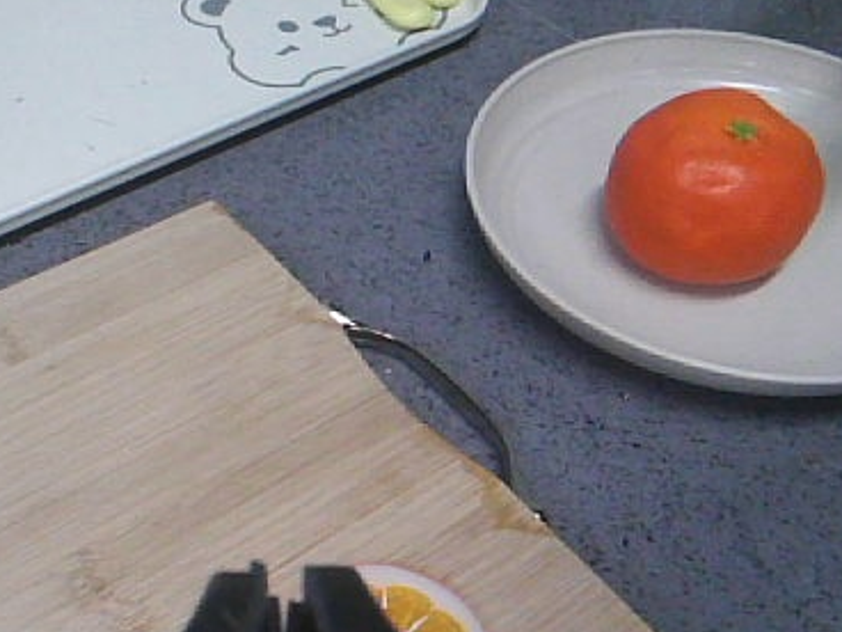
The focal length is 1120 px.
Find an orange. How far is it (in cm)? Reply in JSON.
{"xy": [717, 179], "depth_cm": 38.1}
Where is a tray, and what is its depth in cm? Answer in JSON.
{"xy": [35, 44], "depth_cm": 51.7}
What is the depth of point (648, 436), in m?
0.37
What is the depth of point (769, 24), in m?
0.54
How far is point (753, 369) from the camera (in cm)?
39.0
